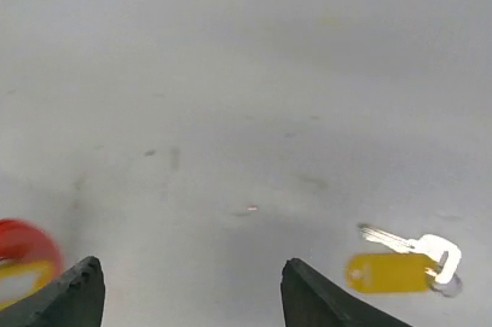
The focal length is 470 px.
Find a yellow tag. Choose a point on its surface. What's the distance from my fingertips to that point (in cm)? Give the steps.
Where the fingertips would meet: pixel (193, 269), depth ≈ 14.9 cm
Yellow tag: pixel (371, 273), depth ≈ 26.3 cm
Forward = object depth - fingertip depth = 26.3 - 14.9 = 11.4 cm
Right of the fingertips ≈ 9.9 cm
Down from the fingertips ≈ 1.6 cm
Total distance = √(forward² + right² + down²) = √(11.4² + 9.9² + 1.6²) = 15.2 cm
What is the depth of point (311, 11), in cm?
27.1
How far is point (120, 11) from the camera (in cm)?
30.1
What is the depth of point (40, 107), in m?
0.32
